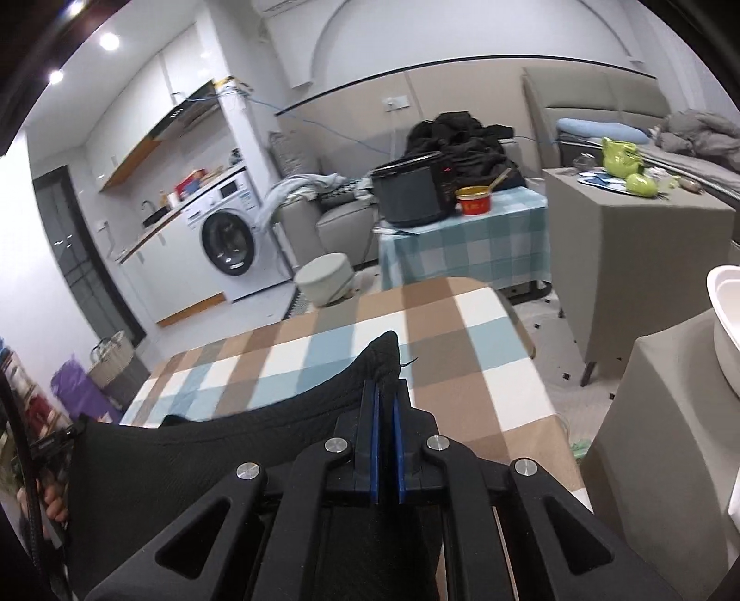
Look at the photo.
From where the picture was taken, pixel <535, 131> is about 73.8 inches away.
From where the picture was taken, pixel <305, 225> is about 65.1 inches away.
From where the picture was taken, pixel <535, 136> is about 74.0 inches away.
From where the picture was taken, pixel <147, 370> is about 55.7 inches away.
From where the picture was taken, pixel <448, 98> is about 72.8 inches away.
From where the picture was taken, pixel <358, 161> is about 85.7 inches away.
